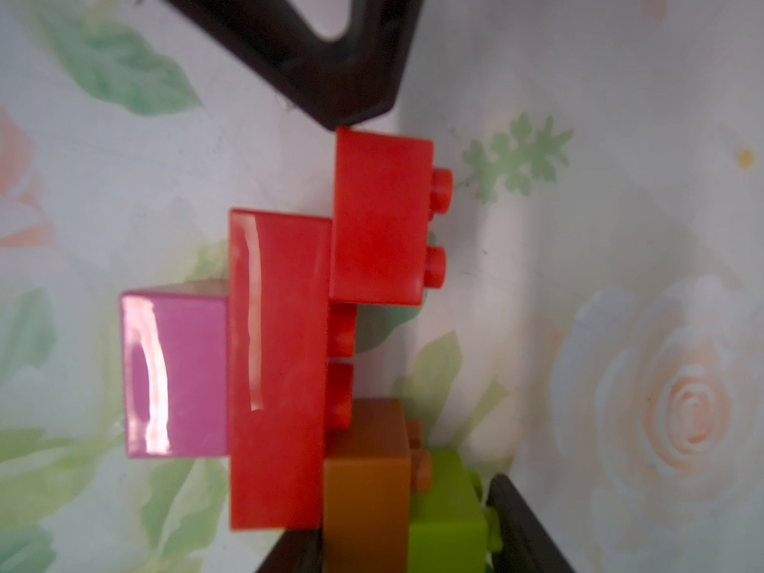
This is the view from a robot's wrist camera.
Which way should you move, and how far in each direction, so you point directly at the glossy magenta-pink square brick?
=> It needs 2.0 inches left and 1.8 inches up.
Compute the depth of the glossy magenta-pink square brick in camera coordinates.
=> I'd say 2.7 inches.
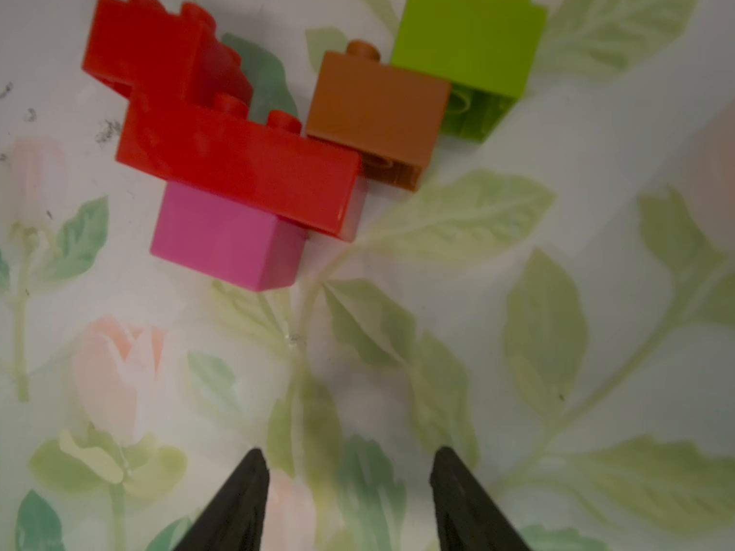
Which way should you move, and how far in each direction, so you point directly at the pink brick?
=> It needs 1.4 inches left and 2.3 inches up.
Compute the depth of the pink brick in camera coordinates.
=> I'd say 3.4 inches.
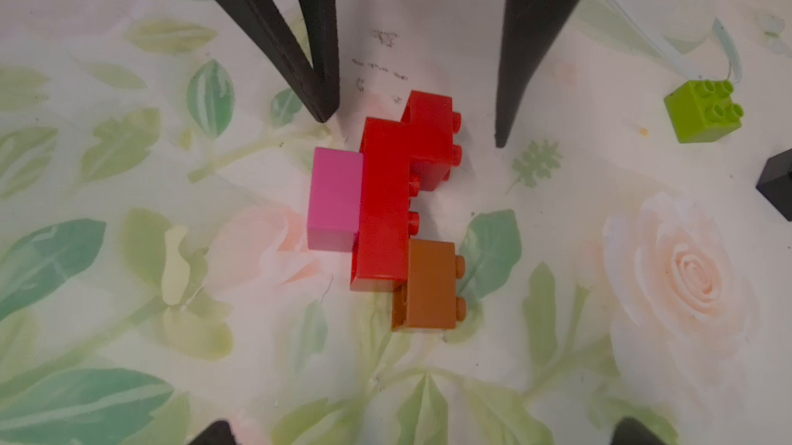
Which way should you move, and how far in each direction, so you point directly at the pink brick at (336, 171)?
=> It needs 1.4 inches left and 1.4 inches up.
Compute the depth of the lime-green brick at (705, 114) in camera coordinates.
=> I'd say 9.3 inches.
